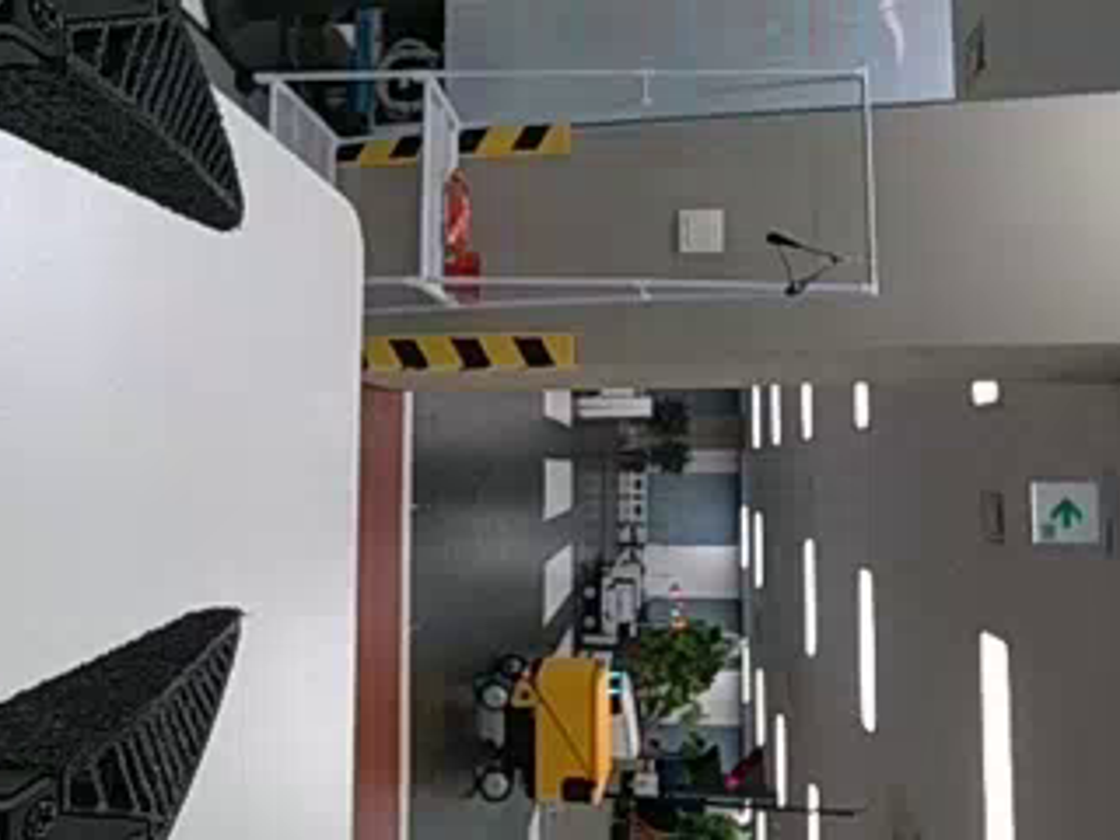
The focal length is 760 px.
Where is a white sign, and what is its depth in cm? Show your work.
Position in the image: (1065, 498)
Opposite edges: (1034, 512), (1100, 512)
Span in pixels = 1100 - 1034 = 66 px
Actual span ≈ 23.4 cm
Distance from the camera = focal length × actual span / span in pixels = 760 × 23.4 / 66 = 269.5 cm
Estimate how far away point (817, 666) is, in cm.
808.6
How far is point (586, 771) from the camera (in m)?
4.218
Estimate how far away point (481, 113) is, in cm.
227.2
